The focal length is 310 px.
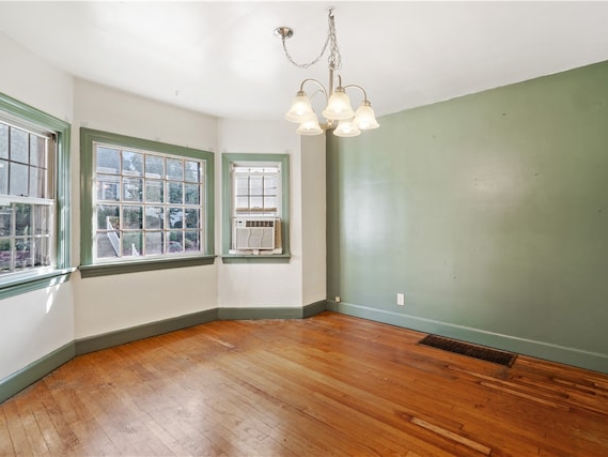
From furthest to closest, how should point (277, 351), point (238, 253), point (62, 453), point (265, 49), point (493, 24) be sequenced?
point (238, 253)
point (277, 351)
point (265, 49)
point (493, 24)
point (62, 453)

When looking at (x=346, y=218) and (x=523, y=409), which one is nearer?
(x=523, y=409)

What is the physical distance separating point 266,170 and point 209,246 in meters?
1.23

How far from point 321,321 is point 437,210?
195 cm

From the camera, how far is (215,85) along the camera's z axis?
3.05 metres

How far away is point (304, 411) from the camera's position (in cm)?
206

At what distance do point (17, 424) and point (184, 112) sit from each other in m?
3.13

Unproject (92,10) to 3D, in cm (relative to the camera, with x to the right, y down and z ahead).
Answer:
(-133, -137, 199)

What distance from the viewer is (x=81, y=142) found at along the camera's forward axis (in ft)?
9.87

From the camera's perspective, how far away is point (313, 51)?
2.42 meters

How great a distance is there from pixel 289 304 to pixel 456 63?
317cm

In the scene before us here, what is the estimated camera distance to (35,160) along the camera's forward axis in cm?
270

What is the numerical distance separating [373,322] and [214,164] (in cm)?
284

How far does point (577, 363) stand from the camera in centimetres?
257

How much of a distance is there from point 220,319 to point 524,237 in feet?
11.6

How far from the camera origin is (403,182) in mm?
3645

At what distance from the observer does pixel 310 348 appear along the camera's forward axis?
3.10 metres

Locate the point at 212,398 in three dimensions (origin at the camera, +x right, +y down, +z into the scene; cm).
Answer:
(-66, 122, 224)

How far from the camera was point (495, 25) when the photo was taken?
206 centimetres

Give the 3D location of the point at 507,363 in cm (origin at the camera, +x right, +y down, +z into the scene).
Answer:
(180, 119, 268)

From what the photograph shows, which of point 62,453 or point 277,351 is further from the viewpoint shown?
point 277,351

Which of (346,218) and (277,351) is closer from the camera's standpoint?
(277,351)

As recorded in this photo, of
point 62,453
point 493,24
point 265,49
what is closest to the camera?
point 62,453
